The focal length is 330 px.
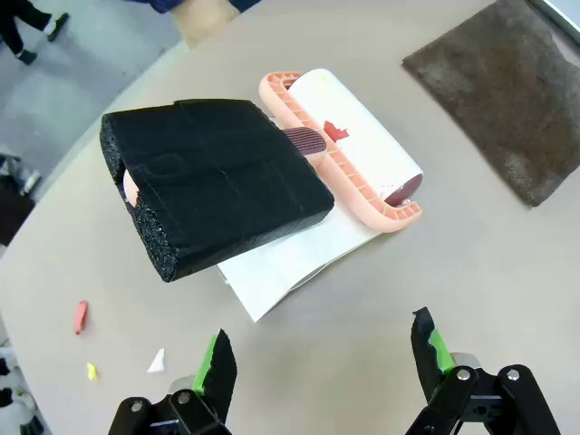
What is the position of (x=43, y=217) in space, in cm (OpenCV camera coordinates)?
(-28.1, -0.6, 30.3)

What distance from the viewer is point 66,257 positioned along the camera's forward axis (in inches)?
11.27

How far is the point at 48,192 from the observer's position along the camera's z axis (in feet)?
1.01

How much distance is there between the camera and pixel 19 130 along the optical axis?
1.24 m

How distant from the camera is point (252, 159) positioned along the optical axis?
0.470 feet

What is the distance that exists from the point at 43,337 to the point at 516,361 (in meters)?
0.46

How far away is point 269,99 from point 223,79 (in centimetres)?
10.8

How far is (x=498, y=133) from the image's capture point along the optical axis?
0.22 meters

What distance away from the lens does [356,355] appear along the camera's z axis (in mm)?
224

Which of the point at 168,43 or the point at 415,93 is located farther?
the point at 168,43

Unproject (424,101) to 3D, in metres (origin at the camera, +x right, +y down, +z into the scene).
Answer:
(0.112, -0.101, 0.247)

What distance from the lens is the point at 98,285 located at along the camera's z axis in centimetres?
27.4

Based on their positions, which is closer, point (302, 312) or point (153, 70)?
point (302, 312)

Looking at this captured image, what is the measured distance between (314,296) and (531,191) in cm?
18.8

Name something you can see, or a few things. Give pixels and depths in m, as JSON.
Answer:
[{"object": "pink-framed white lint roller", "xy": [358, 136], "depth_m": 0.193}]

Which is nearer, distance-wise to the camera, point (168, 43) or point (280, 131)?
point (280, 131)

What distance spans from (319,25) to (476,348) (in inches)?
12.31

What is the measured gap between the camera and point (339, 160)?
0.19m
